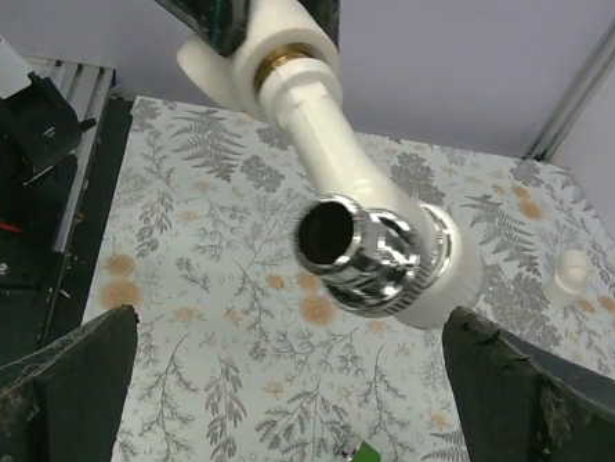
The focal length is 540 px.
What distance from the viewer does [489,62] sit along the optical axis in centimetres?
85.0

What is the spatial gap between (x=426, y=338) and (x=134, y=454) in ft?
1.05

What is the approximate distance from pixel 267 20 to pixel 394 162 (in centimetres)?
64.0

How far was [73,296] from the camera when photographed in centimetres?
51.7

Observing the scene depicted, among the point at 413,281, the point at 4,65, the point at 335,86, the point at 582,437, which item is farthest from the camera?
the point at 4,65

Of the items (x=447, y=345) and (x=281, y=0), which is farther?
(x=281, y=0)

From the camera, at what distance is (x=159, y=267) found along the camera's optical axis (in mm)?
564

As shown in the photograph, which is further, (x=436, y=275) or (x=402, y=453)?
(x=402, y=453)

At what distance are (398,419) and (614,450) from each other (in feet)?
1.52

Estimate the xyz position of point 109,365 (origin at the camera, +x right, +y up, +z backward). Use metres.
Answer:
(-0.047, -0.032, -0.125)

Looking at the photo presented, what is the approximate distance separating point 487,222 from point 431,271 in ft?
2.13

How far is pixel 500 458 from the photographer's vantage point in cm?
10.8

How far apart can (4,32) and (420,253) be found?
2.623 ft

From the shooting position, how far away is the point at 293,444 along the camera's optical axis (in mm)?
464

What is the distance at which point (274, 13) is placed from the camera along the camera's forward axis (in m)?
0.18

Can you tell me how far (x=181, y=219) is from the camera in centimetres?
62.1

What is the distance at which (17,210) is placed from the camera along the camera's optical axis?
52.3 cm

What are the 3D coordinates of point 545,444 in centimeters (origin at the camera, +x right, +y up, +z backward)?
(4.0, -3.6, -8.9)

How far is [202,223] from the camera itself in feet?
2.05

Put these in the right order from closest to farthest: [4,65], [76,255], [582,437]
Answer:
[582,437] < [4,65] < [76,255]

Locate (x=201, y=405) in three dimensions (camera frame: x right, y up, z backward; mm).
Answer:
(-94, -154, -467)

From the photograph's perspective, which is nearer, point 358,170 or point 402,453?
point 358,170

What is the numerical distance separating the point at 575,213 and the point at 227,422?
63.1 cm
